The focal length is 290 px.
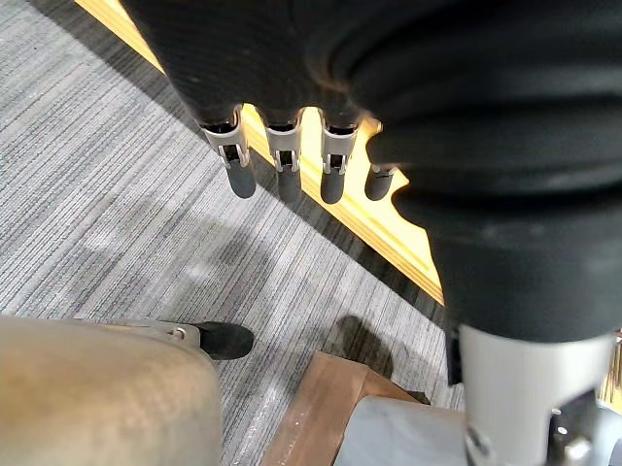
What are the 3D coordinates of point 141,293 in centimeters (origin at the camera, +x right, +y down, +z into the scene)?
(-31.1, 9.0, 51.7)

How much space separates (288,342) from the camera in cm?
61.9

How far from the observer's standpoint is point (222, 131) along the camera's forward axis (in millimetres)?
128

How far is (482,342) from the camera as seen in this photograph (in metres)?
0.064

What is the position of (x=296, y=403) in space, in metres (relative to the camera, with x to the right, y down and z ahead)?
(-0.043, 0.317, 0.580)

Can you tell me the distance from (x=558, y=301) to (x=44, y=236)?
2.096ft

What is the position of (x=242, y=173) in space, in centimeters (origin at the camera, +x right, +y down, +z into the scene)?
(-4.4, -4.0, 16.8)

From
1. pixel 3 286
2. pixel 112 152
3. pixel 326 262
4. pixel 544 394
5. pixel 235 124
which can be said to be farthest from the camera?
pixel 326 262

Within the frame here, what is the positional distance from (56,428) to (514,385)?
11.8cm

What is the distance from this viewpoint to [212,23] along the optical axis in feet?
0.205

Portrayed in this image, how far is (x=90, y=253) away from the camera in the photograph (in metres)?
0.494

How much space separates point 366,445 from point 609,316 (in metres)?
0.437

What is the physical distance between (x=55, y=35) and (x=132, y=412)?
71.4cm

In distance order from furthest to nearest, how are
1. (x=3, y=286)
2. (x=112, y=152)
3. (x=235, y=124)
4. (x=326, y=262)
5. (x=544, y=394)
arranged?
1. (x=326, y=262)
2. (x=112, y=152)
3. (x=3, y=286)
4. (x=235, y=124)
5. (x=544, y=394)

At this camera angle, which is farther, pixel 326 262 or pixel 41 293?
pixel 326 262

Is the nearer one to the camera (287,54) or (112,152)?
(287,54)

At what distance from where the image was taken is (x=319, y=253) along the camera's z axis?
27.04 inches

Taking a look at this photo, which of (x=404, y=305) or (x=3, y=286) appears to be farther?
(x=404, y=305)

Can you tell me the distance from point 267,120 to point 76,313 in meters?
0.537

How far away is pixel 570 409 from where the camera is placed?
0.063 m

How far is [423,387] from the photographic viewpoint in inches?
30.01

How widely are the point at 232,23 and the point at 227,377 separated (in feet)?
1.961

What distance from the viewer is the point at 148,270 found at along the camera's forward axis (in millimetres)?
526
